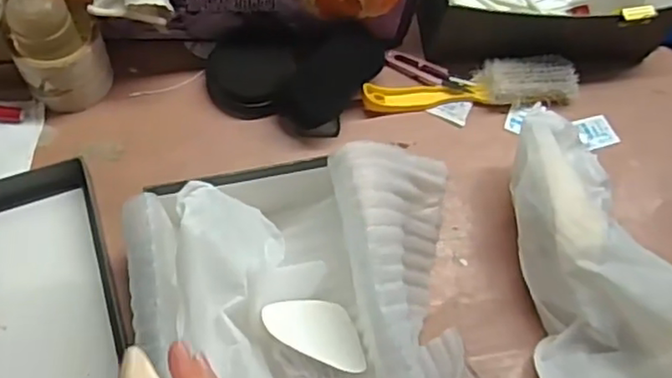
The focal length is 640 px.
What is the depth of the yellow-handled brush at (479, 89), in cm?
68.8
